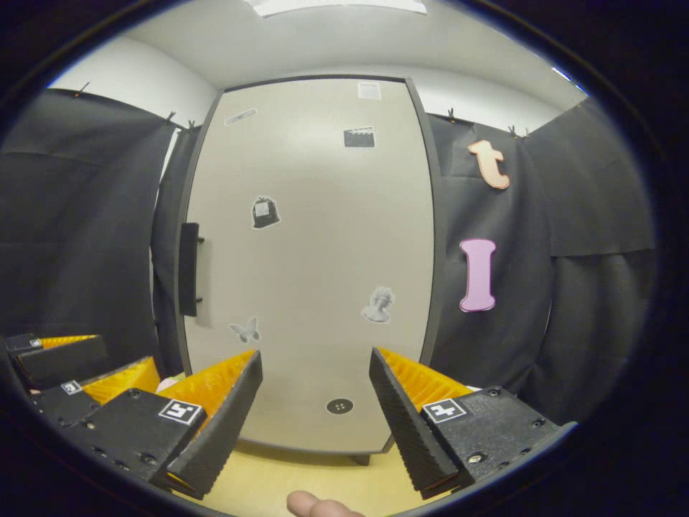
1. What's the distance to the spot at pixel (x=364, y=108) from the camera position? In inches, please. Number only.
12
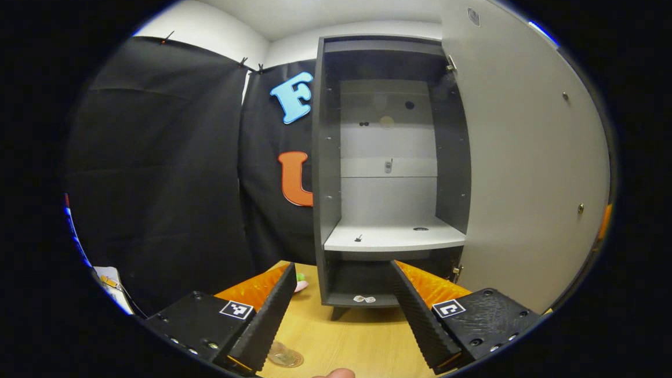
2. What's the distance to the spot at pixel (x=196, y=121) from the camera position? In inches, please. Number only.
26
